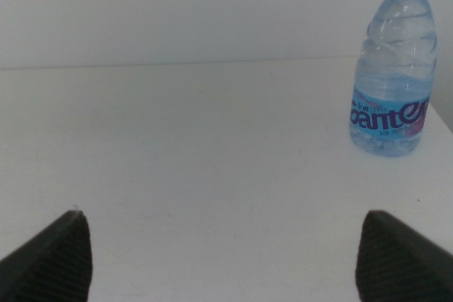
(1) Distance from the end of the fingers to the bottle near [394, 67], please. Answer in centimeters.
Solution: 30.5 cm
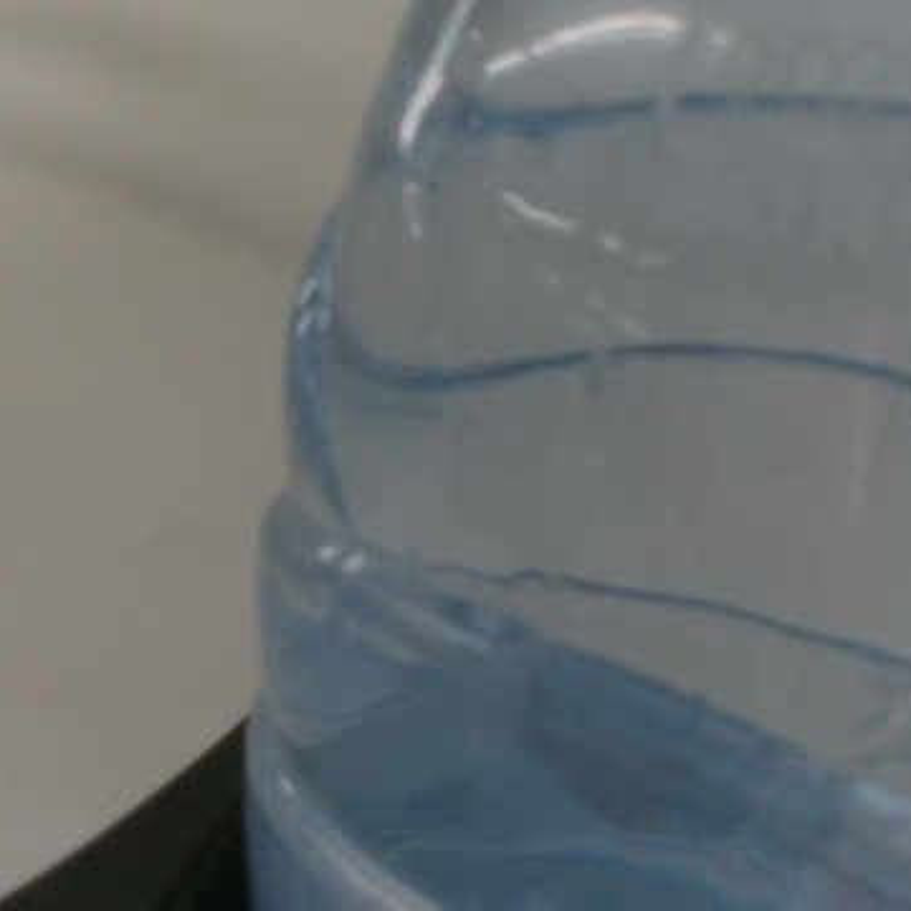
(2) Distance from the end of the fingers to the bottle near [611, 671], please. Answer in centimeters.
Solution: 12.1 cm
